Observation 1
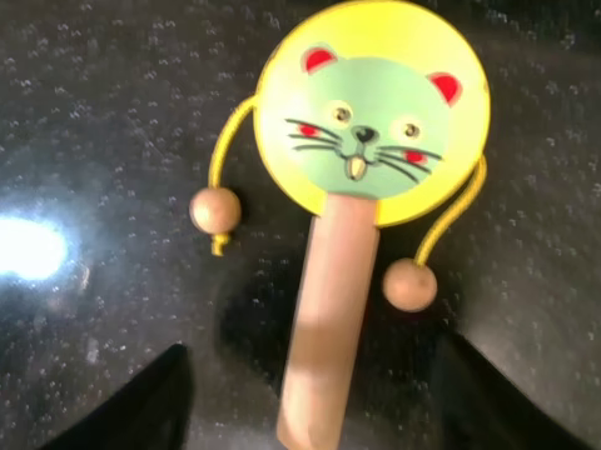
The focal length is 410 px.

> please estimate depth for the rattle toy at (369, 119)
9 cm
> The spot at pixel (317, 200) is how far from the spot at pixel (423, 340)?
4 cm
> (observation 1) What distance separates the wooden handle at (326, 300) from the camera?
9 cm
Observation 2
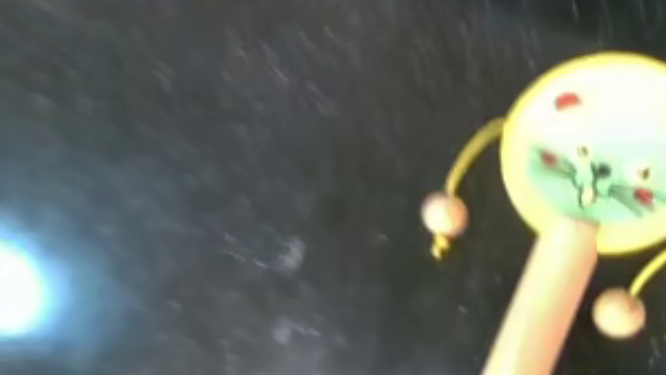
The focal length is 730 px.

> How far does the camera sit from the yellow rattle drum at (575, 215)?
19 cm
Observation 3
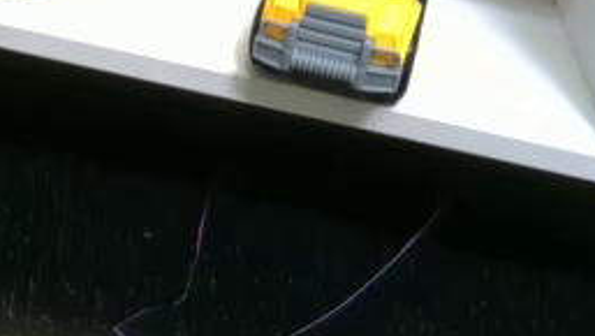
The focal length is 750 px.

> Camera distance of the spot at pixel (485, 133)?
29 cm
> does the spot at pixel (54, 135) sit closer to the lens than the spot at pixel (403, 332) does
no
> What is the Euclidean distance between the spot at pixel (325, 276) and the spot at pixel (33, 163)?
16 cm
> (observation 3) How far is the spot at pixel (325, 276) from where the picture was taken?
36 cm
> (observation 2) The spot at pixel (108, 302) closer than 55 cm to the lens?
yes
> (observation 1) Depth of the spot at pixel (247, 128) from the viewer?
10 cm
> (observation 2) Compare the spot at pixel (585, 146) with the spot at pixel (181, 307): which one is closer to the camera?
the spot at pixel (585, 146)
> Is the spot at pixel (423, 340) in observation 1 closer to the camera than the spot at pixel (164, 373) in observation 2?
yes
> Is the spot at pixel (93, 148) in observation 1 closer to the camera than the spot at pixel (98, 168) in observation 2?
yes
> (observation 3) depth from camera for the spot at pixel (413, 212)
41 cm
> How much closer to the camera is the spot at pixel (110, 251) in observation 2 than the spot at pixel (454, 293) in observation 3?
14 cm
